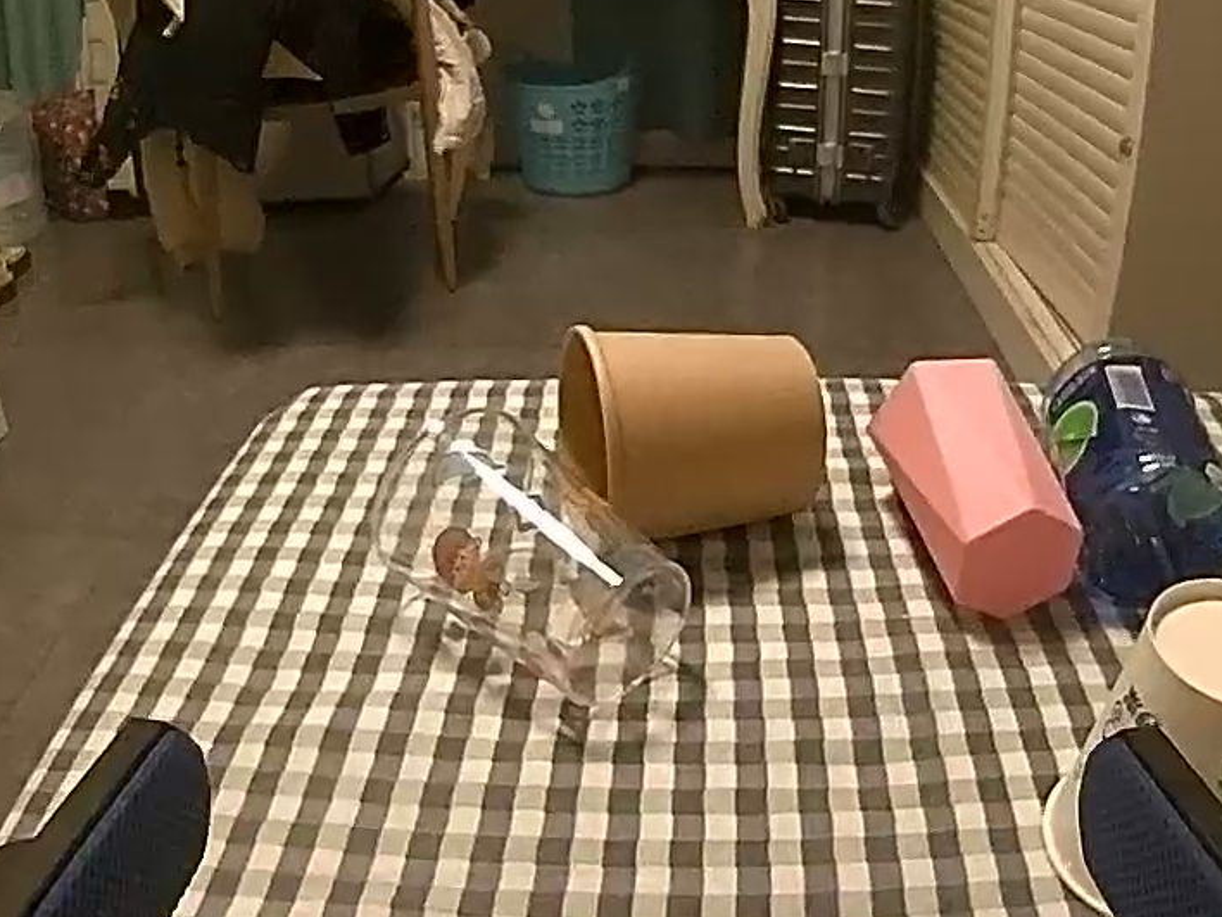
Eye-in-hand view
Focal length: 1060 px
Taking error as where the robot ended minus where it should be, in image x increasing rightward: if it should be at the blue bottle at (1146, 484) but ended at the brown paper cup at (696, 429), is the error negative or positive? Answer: negative
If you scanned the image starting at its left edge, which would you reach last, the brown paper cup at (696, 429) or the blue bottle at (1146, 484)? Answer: the blue bottle
